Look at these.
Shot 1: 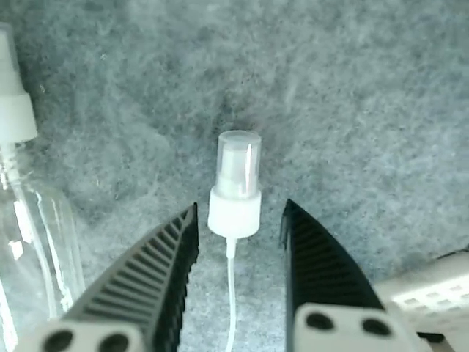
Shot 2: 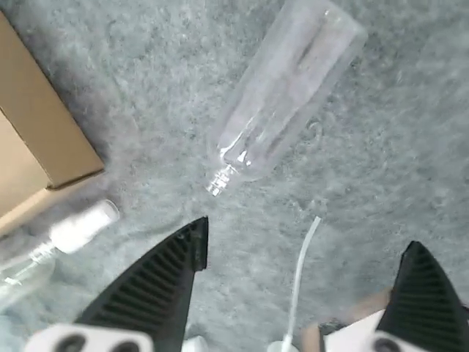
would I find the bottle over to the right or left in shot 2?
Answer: right
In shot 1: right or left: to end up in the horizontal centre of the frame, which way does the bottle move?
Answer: right
